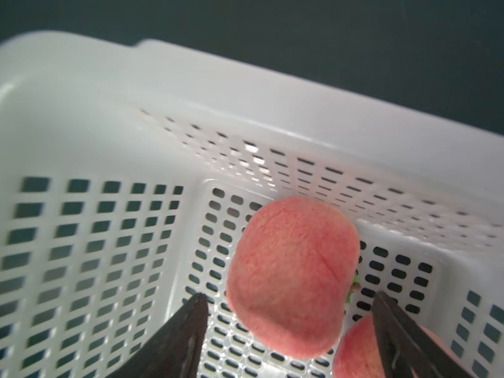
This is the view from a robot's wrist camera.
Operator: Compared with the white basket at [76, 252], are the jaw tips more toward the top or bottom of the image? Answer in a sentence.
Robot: The jaw tips are closer to the bottom edge than the white basket at [76, 252].
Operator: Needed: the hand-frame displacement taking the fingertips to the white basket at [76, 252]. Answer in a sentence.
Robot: To touch the white basket, the robot must shift its gripper 10.9 cm to the left, 0.9 cm up and 2.1 cm forward.
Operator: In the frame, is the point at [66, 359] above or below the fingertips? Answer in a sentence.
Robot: The point at [66, 359] appears below the fingertips in the frame.
